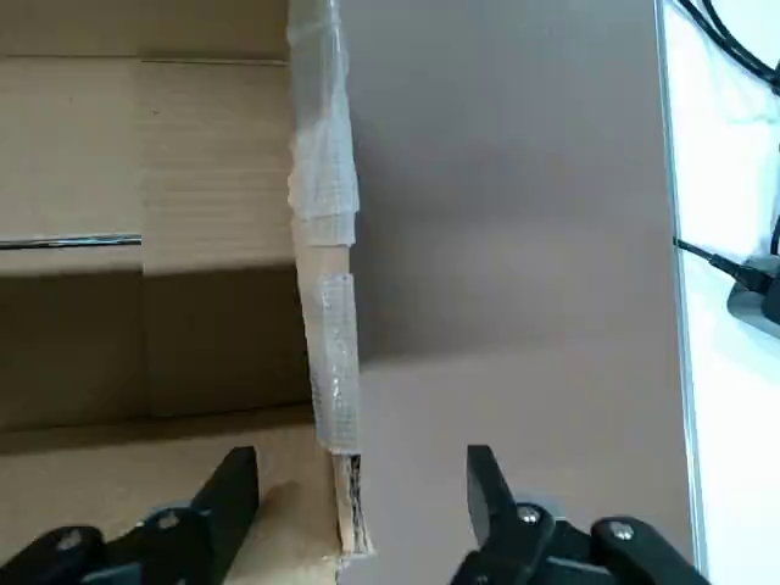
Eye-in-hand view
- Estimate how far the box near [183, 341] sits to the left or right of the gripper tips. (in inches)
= 4.8 left
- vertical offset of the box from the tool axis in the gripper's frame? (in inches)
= 0.4 up
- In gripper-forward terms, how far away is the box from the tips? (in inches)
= 5.4
